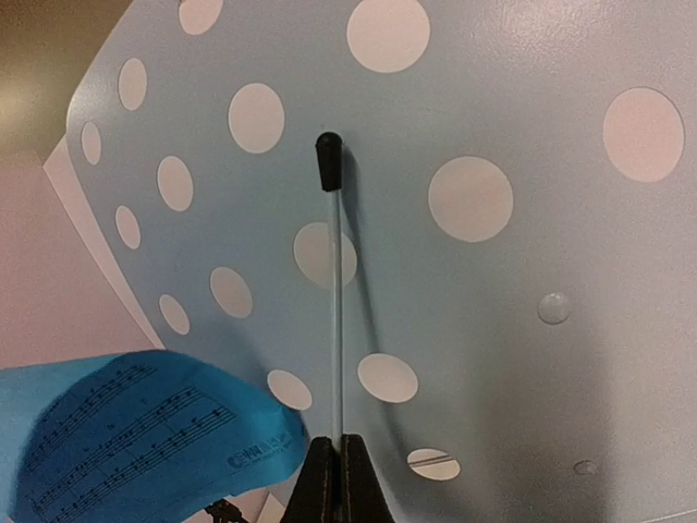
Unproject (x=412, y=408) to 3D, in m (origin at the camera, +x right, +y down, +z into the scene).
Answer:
(0.023, 0.046, 0.111)

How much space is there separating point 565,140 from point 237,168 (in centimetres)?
8.5

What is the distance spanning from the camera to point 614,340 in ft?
0.245

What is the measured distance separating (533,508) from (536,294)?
0.093 meters

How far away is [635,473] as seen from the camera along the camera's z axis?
84 millimetres

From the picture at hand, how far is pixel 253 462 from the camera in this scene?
0.382ft

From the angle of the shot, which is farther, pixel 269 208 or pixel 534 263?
pixel 269 208

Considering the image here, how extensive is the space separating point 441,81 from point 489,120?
0.013 meters

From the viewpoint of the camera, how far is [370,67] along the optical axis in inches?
3.02

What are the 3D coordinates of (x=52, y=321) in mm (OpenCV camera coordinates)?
(-518, 107, 531)

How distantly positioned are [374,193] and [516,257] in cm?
3.7

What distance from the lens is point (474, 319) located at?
0.296ft

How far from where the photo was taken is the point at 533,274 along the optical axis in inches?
3.11

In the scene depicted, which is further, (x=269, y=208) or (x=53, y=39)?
(x=53, y=39)

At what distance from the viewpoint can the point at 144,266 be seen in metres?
0.145

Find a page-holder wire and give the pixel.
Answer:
[334, 306]

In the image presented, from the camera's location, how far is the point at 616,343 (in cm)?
7.5

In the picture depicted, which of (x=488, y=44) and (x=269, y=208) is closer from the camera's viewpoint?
(x=488, y=44)
